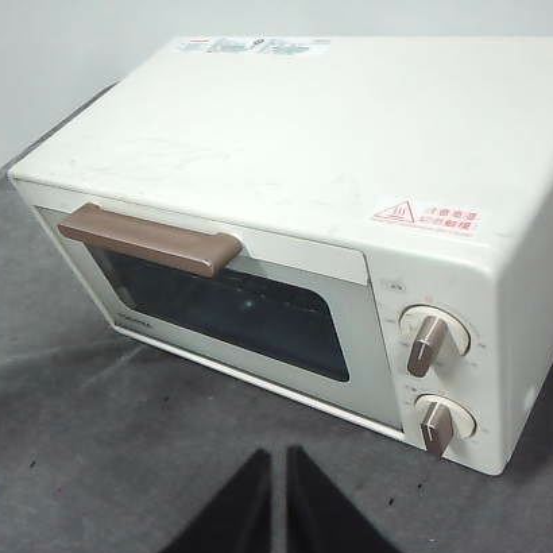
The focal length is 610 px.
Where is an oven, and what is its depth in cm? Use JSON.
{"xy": [374, 122], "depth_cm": 35.8}
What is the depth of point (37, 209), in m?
0.459
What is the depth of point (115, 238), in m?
0.368
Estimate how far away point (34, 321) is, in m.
0.647
